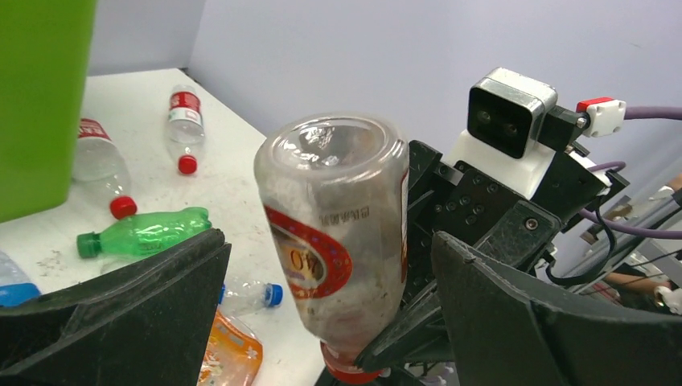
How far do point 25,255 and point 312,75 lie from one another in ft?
1.986

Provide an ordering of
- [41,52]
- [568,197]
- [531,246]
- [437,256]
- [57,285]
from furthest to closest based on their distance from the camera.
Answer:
1. [57,285]
2. [41,52]
3. [568,197]
4. [531,246]
5. [437,256]

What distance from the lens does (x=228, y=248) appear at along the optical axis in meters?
0.152

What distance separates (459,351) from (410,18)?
0.688 metres

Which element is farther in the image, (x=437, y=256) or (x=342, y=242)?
(x=437, y=256)

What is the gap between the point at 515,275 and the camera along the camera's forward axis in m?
0.094

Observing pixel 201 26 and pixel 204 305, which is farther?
pixel 201 26

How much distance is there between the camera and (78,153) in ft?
1.630

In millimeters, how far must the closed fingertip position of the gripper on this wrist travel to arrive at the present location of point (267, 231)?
494

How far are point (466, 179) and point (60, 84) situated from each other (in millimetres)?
410

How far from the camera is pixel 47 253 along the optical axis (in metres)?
0.422

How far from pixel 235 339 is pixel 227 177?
359 millimetres

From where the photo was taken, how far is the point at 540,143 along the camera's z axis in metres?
0.203

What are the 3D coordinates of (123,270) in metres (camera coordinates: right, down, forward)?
(-0.060, 0.020, 0.096)

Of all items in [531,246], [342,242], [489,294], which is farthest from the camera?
[531,246]

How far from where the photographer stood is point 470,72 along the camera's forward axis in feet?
2.170

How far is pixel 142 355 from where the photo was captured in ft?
0.283

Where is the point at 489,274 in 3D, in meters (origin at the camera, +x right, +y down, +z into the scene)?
(0.041, 0.021, 0.094)

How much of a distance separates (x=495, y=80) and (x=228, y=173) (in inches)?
22.77

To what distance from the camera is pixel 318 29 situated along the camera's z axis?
74.8 centimetres

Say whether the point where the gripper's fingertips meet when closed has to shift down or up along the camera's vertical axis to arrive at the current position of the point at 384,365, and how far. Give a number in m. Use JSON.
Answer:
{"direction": "down", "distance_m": 0.066}

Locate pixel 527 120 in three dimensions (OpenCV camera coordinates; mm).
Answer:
(102, -42, 187)

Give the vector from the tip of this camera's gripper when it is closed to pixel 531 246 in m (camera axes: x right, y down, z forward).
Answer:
(0.104, 0.008, 0.028)

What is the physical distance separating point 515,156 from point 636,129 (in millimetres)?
641

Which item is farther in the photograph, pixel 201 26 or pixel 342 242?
pixel 201 26

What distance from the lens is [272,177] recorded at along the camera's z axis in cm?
11.1

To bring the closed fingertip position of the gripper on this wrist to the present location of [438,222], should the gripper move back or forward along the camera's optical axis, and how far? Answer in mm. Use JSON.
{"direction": "forward", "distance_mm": 76}
